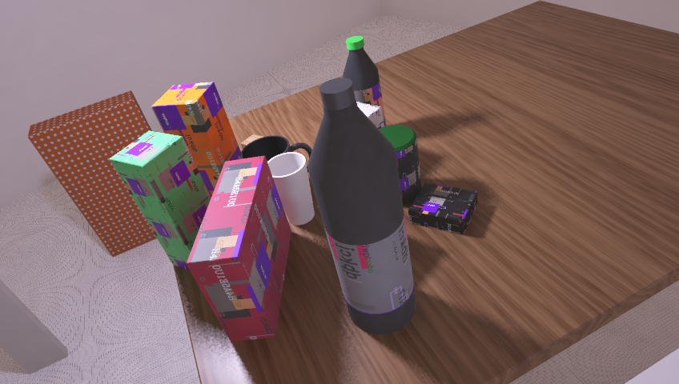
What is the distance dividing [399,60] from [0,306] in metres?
1.53

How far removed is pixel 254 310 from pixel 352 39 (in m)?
0.49

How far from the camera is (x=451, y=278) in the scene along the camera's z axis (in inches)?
23.96

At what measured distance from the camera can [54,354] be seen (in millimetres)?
1736

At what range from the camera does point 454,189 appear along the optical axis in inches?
27.75

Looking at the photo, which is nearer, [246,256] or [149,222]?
[246,256]

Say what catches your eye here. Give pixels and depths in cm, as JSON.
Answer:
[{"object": "bottle", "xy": [362, 212], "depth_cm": 44.1}, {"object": "box", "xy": [199, 127], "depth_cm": 75.3}, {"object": "cup", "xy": [293, 186], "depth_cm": 69.5}]

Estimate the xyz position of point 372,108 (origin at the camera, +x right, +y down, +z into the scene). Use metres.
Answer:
(0.056, -0.141, 0.776)

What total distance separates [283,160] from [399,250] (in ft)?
1.00

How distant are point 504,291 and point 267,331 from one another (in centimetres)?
30.1

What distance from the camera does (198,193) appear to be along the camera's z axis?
66.1 centimetres

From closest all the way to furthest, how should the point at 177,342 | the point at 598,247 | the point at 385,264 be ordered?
the point at 385,264, the point at 598,247, the point at 177,342

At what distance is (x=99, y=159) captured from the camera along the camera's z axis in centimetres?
193.2

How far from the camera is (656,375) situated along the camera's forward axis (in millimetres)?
207

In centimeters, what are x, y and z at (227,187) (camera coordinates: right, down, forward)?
(-14.8, -0.6, 60.6)

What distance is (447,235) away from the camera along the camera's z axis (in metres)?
0.67

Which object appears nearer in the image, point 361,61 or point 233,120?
point 361,61

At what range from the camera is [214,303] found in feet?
1.79
